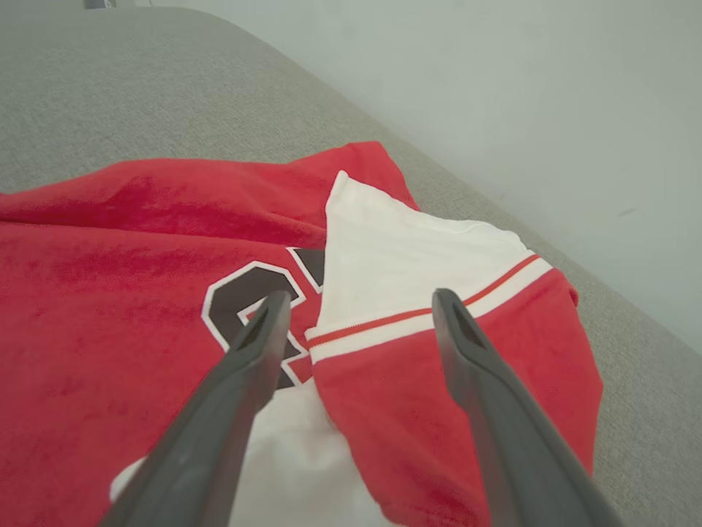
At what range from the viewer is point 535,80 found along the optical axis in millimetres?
399

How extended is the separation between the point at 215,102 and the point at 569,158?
1.230 ft

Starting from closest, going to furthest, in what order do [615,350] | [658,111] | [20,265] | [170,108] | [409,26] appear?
[20,265] < [615,350] < [170,108] < [658,111] < [409,26]

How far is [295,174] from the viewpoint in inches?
9.75

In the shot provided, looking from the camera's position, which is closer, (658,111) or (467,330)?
(467,330)

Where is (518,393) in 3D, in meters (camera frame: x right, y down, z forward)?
(0.035, 0.027, 0.070)

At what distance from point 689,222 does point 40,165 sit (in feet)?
1.821

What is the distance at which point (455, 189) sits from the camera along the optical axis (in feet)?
0.993

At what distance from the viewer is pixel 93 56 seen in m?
0.331

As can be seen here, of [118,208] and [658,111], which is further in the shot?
[658,111]

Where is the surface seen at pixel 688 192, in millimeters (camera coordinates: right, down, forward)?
(342, -73, 338)

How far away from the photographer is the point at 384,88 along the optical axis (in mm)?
537

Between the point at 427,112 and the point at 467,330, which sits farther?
the point at 427,112

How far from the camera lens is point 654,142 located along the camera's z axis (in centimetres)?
34.3

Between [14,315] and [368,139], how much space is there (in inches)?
10.62

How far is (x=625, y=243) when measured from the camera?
396 millimetres

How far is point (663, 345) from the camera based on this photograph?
0.223 m

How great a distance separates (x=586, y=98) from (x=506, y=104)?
8.7 cm

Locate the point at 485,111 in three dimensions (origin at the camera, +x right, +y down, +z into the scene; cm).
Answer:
(16.9, -19.0, 45.1)

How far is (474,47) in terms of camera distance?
0.429 metres

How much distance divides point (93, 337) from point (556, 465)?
6.79 inches

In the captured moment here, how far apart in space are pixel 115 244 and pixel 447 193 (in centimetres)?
22.9

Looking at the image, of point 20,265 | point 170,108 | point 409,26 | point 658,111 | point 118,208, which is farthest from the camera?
point 409,26
